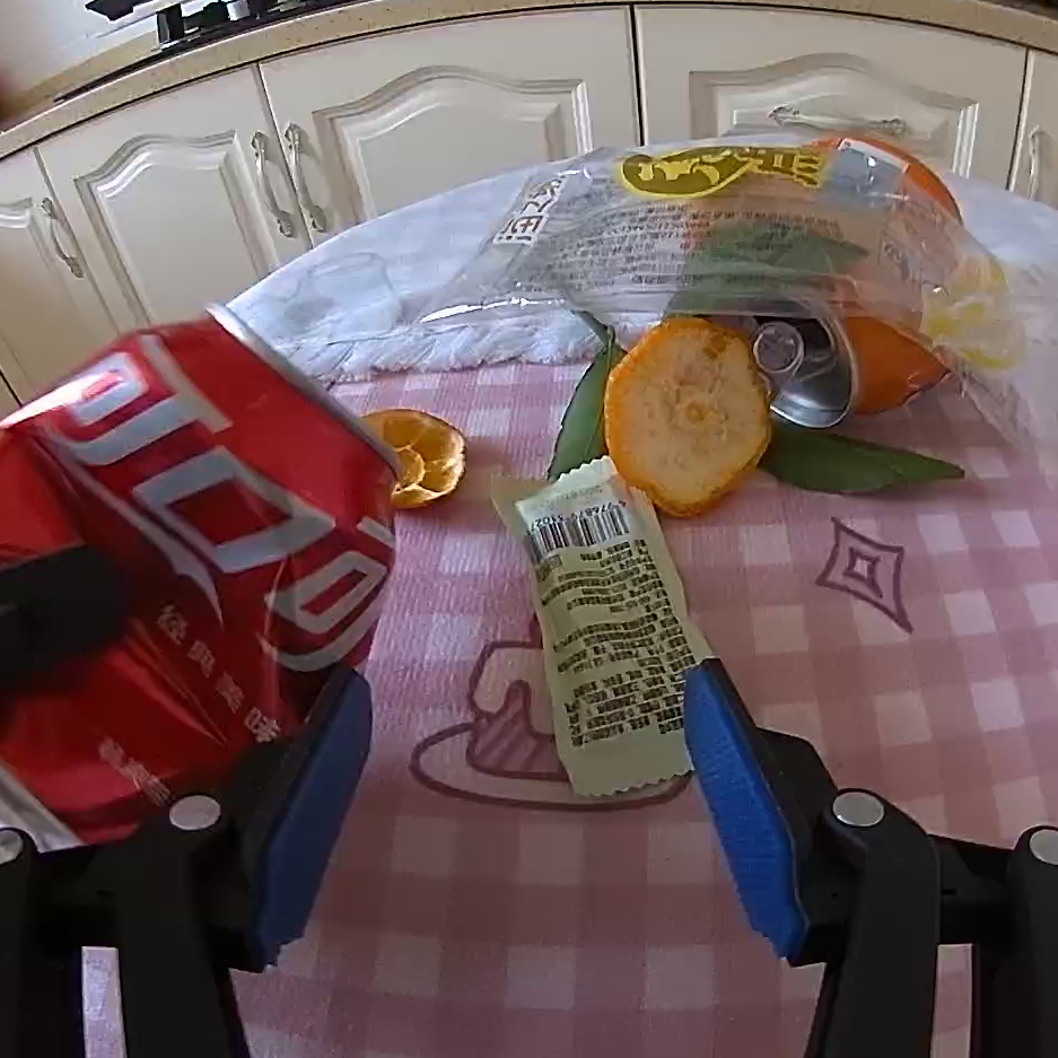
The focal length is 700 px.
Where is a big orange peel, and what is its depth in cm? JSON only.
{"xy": [687, 426], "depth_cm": 16.5}
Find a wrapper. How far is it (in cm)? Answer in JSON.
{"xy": [602, 623], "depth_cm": 14.6}
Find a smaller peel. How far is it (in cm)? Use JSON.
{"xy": [427, 460], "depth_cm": 19.2}
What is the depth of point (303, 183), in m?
0.734
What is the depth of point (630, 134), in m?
0.636
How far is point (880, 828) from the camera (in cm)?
7.1
